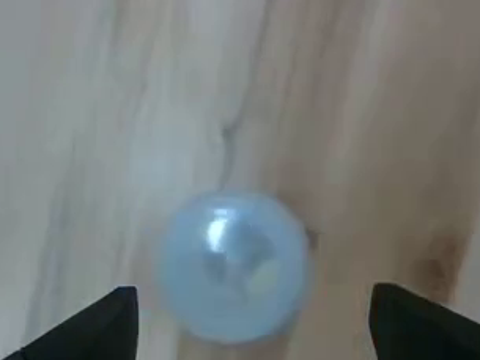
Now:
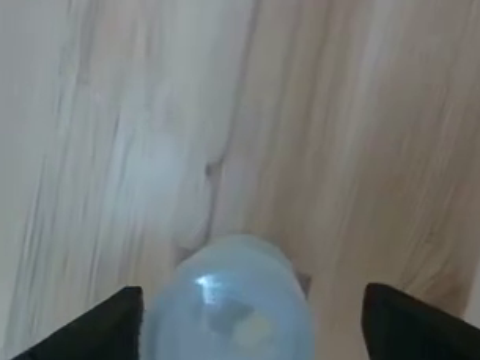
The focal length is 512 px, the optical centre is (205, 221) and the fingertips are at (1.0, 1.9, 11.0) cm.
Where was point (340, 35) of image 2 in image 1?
[350, 13]
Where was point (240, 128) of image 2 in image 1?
[255, 95]
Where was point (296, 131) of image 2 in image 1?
[307, 99]
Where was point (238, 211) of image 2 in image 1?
[252, 170]
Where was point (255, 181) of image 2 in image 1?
[268, 144]
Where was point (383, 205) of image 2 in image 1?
[386, 168]
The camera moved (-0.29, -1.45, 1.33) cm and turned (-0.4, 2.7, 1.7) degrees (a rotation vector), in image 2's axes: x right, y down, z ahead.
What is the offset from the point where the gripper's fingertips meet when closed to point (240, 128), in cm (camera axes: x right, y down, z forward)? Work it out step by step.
Same point in image 1: (255, 95)
Lens distortion: small
With the camera's turn undone = (255, 95) rotated by (0.4, -2.7, -1.7) degrees = (227, 91)
Shift in y = 91 - 128 = -37 px
Pixels from centre = 91 - 221 = -130 px
Depth = (focal length × move down - pixels from centre × move ahead) / shift = (512 × (-1.45) - (-130) × 1.33) / (-37) = (-742.4 - (-172.9)) / (-37) = -569.5 / (-37) = 15.4 cm
Right of the camera = (x - centre x) × depth / focal length = (240 - 205) × 15.4 / 512 = 1.1 cm
Down from the camera = (y - centre y) × depth / focal length = (128 - 221) × 15.4 / 512 = -2.8 cm
From the fingertips = (right, down, depth) - fingertips = (1.1, -2.8, 15.4) - (1.0, 1.9, 11.0) = (0.1, -4.7, 4.4) cm
Between the fingers? no
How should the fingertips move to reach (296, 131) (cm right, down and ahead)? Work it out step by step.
Same point in image 1: (307, 99)
Lens distortion: small
With the camera's turn undone = (307, 99) rotated by (0.4, -2.7, -1.7) degrees = (279, 94)
Shift in y = 94 - 131 = -37 px
Pixels from centre = 94 - 221 = -127 px
Depth = (focal length × move down - pixels from centre × move ahead) / shift = (512 × (-1.45) - (-127) × 1.33) / (-37) = (-742.4 - (-168.91)) / (-37) = -573.49 / (-37) = 15.5 cm
Right of the camera = (x - centre x) × depth / focal length = (296 - 205) × 15.5 / 512 = 2.8 cm
Down from the camera = (y - centre y) × depth / focal length = (131 - 221) × 15.5 / 512 = -2.7 cm
From the fingertips = (right, down, depth) - fingertips = (2.8, -2.7, 15.5) - (1.0, 1.9, 11.0) = (1.8, -4.6, 4.5) cm
Between the fingers? no
